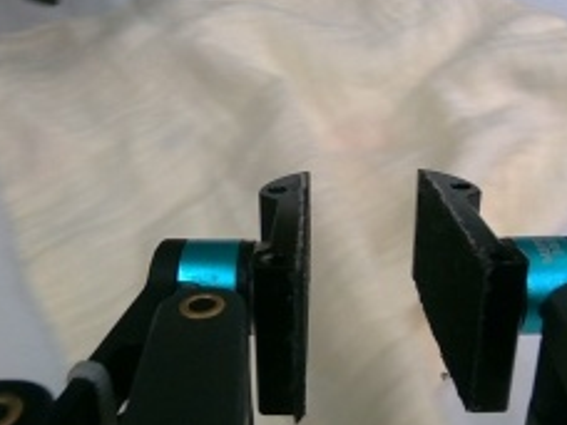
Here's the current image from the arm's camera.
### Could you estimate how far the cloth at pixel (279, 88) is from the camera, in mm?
245 mm

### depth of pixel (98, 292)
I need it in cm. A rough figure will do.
21 cm

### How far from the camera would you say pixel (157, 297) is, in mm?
76 mm

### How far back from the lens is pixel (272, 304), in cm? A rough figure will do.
8 cm

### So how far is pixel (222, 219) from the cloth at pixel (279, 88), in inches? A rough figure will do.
3 in

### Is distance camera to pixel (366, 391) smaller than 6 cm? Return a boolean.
false

